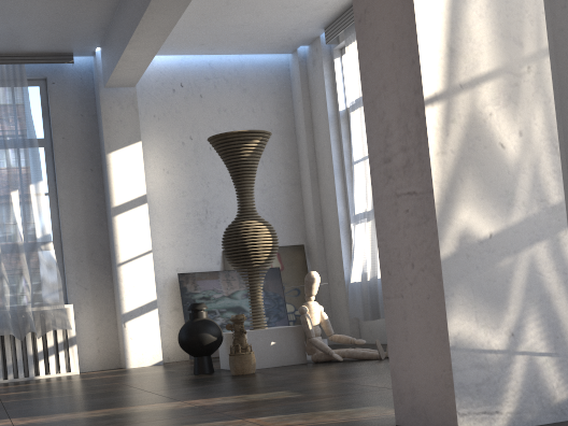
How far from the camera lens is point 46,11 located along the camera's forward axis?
10.4m

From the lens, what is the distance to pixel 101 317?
39.4 ft

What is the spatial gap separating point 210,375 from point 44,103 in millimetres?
5031

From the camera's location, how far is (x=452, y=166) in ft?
12.2

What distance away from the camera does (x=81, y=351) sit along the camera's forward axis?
39.0ft

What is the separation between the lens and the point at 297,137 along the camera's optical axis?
13.1 m

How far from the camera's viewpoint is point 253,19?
37.5ft

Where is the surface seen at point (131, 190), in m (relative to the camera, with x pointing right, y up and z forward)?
(-1.90, 0.27, 11.96)

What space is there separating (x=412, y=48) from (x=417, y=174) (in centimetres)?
49

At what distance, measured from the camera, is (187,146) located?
12.6 metres

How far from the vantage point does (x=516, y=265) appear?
3.76 meters

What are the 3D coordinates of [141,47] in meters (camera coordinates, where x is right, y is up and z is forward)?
(-1.52, 1.75, 10.32)

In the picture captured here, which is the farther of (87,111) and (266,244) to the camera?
(87,111)

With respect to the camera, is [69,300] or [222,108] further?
[222,108]

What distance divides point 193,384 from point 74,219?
15.9 ft

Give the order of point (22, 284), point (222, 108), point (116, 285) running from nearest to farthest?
point (22, 284) < point (116, 285) < point (222, 108)

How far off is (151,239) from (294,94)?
2.81 metres

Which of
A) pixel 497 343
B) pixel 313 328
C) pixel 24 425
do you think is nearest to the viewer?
pixel 497 343

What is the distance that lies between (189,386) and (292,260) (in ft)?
17.6

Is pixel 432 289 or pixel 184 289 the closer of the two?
pixel 432 289

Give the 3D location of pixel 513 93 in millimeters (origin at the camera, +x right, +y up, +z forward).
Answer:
(917, 477, 3854)

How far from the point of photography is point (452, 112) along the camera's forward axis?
376cm

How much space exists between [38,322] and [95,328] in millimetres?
1156
